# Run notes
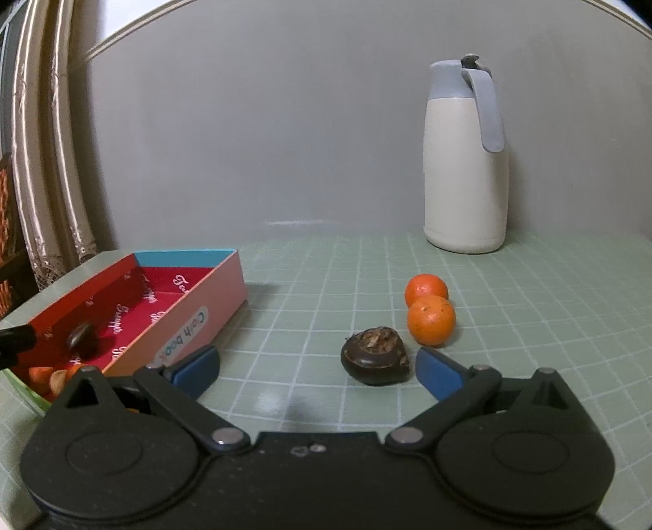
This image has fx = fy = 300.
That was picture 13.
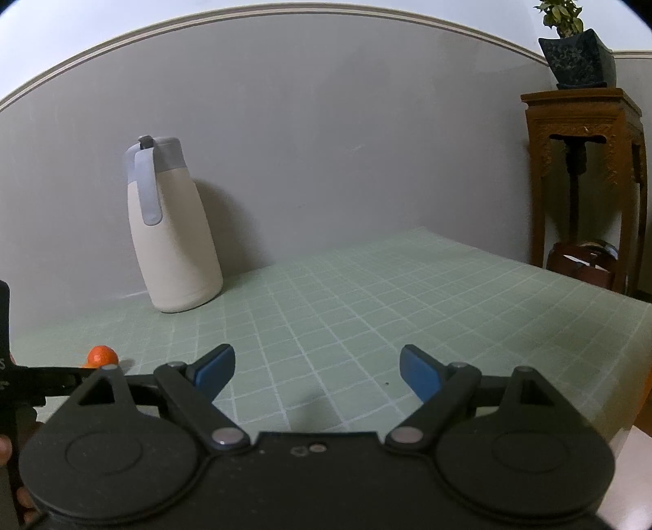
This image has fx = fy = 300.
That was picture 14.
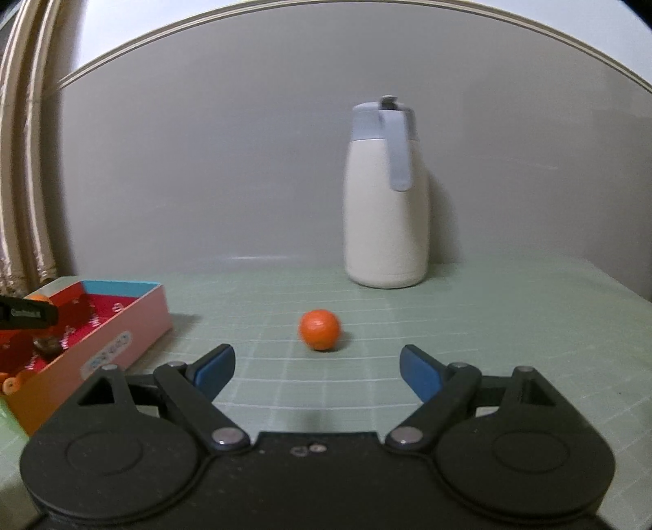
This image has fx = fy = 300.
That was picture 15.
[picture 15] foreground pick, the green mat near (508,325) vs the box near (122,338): The box.
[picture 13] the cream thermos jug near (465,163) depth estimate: 34.0 cm.
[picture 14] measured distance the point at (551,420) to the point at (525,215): 98.6 cm.
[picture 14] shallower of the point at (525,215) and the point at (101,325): The point at (101,325).
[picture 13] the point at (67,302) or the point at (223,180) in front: The point at (67,302).
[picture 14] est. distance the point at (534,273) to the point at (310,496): 43.2 cm.
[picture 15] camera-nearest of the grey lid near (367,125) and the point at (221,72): The grey lid near (367,125).
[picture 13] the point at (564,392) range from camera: 6.3 cm.
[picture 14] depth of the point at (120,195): 48.7 cm.
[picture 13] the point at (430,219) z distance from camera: 42.0 cm.
